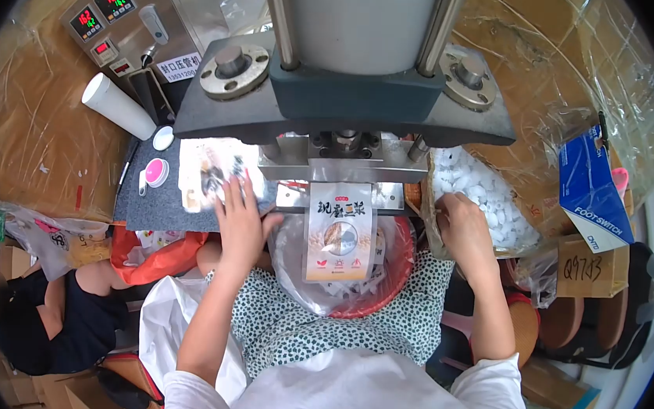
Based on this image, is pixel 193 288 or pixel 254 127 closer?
pixel 254 127

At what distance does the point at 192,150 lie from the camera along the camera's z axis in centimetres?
39.7

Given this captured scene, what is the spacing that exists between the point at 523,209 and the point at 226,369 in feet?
2.300

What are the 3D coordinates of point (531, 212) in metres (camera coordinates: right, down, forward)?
(0.308, 0.009, 0.264)

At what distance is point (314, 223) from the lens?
33.8 centimetres

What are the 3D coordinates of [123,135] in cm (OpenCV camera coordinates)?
(-46.7, -16.4, 38.7)

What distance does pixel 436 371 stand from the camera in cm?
84.5

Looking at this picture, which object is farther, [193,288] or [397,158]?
[193,288]

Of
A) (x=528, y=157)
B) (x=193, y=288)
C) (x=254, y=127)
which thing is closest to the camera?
(x=254, y=127)

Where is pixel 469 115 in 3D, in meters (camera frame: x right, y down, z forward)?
(0.097, -0.061, 0.134)

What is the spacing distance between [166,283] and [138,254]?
239 millimetres

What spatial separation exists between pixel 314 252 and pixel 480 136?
25.9 centimetres

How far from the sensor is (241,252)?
339 millimetres

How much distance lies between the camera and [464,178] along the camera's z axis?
338 millimetres

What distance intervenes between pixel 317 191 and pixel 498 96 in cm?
26.6

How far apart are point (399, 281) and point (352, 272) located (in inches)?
10.18

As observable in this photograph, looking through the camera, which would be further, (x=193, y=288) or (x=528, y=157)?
(x=193, y=288)

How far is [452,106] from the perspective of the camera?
0.136m

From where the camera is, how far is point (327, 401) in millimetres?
189

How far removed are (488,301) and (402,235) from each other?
347 mm

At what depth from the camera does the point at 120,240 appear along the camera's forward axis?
0.516m

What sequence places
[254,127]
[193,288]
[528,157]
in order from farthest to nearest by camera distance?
[193,288] > [528,157] > [254,127]

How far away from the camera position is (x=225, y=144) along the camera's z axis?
0.411 metres
